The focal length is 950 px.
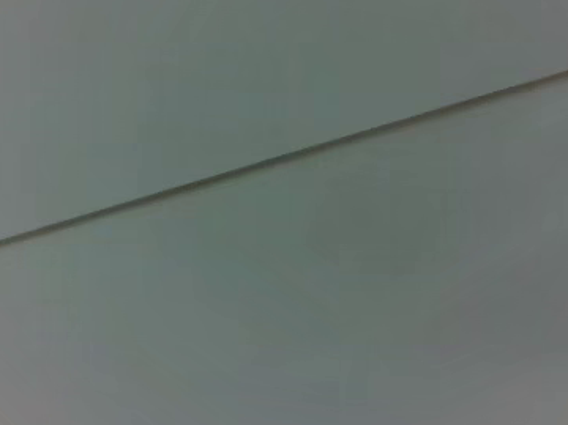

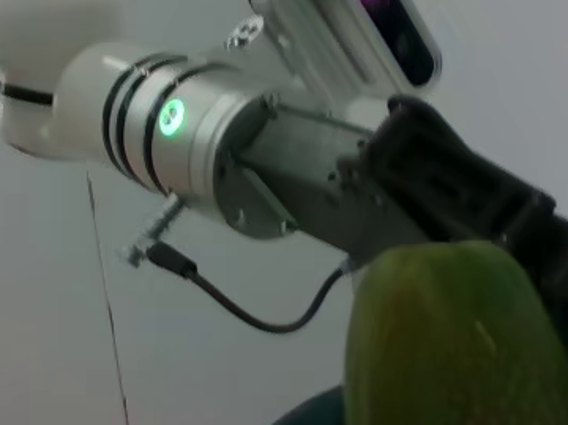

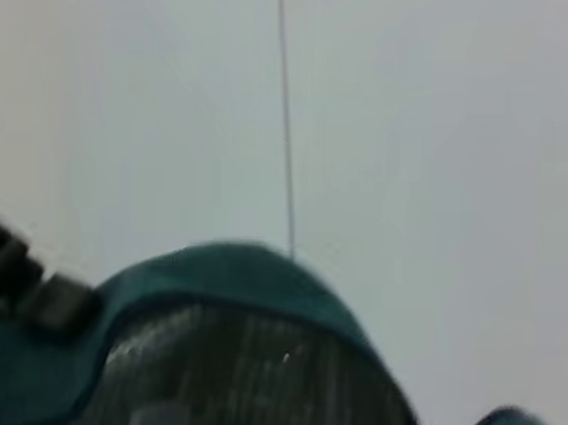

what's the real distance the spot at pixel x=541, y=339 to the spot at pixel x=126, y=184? ~44.1 centimetres
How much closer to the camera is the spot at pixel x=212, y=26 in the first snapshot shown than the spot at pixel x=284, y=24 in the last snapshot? 29.3 centimetres
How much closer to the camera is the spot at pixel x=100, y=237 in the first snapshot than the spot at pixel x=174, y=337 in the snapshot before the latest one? 90.5 centimetres
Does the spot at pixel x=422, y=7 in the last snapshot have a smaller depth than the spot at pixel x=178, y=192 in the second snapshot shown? no
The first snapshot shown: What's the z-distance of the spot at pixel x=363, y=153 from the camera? ~40.6 centimetres
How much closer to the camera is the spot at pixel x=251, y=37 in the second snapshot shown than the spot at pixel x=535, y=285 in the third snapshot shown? 9.8 centimetres
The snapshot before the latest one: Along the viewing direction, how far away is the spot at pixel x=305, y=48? ~41.1 centimetres
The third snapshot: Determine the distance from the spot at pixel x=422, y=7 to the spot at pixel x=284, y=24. ~12.7 centimetres
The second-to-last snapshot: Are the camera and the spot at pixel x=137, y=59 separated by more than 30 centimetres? yes
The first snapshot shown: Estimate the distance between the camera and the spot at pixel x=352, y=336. ~48.9 centimetres
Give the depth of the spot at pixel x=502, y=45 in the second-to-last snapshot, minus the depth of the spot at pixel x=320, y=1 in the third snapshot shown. 21.1 centimetres
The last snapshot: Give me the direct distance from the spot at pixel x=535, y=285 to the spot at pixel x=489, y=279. ~3.0 centimetres
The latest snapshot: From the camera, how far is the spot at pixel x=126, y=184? ~83.8 centimetres
